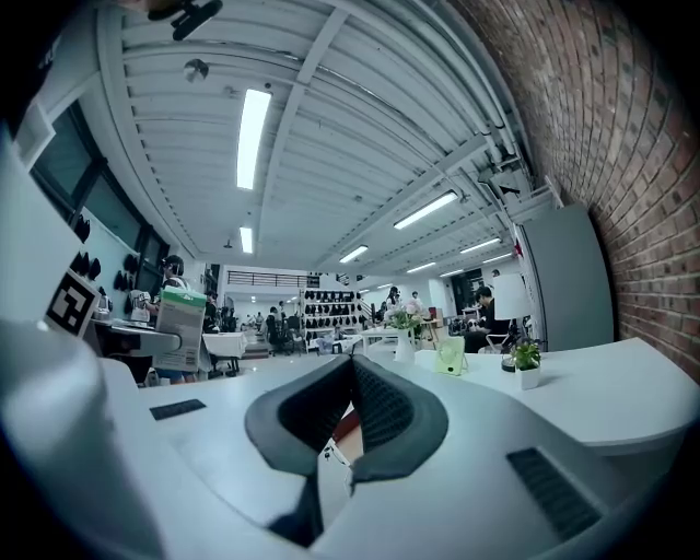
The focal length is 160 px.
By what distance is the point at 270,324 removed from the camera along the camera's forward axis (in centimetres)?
420.4

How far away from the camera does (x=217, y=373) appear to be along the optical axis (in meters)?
2.086

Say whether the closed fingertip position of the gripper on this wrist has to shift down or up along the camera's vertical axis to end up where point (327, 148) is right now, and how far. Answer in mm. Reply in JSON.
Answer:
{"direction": "up", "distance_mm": 1528}

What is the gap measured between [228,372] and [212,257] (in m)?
3.372

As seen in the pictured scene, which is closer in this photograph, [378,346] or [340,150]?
[340,150]

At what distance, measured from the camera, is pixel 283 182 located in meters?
2.069

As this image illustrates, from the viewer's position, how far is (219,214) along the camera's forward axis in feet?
8.178

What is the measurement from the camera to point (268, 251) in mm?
4340

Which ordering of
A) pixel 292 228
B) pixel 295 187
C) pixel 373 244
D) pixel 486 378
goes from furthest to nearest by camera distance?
pixel 373 244 → pixel 292 228 → pixel 295 187 → pixel 486 378

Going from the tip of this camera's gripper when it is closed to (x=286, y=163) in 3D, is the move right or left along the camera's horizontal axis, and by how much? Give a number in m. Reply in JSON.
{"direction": "left", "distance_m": 0.833}

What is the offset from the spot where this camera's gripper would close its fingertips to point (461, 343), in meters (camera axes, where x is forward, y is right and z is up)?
(0.493, 0.462, -0.235)

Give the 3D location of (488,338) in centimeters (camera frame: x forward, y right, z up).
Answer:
(170.4, 173.0, -80.5)

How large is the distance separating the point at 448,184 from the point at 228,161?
10.336 feet

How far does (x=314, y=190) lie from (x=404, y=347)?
2.420 meters

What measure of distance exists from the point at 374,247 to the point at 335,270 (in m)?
1.363

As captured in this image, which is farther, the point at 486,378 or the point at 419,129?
the point at 419,129

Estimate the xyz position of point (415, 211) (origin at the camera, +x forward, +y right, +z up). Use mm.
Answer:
(2447, 981, 1019)

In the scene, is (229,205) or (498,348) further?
(229,205)

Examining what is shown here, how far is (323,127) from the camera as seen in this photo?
1.363 metres

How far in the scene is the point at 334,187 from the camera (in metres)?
2.305

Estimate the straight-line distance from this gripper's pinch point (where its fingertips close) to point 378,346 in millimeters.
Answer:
2261

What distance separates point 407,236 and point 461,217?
4.486 ft

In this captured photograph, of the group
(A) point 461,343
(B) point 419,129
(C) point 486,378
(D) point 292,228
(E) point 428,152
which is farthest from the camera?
(D) point 292,228

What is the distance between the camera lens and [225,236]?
128.39 inches

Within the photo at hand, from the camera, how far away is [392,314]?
2.680ft

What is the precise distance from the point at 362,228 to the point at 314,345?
239.6cm

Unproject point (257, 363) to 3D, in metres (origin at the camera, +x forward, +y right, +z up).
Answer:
(3.047, -2.063, -1.899)
